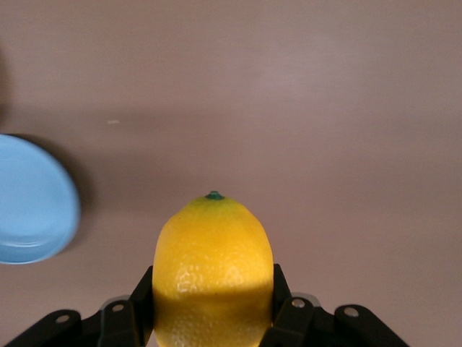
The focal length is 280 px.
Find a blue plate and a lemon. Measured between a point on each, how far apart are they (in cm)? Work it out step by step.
Blue plate: at (39, 195), depth ≈ 40.3 cm
Lemon: at (212, 269), depth ≈ 11.5 cm
Offset in the image plane ≈ 27.4 cm
Depth offset = 40.3 - 11.5 = 28.8 cm
Total distance = √(offset in the image plane² + depth offset²) = √(27.4² + 28.8²) = 39.8 cm
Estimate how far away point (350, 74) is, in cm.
38.9
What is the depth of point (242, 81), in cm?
38.4
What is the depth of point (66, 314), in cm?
10.6
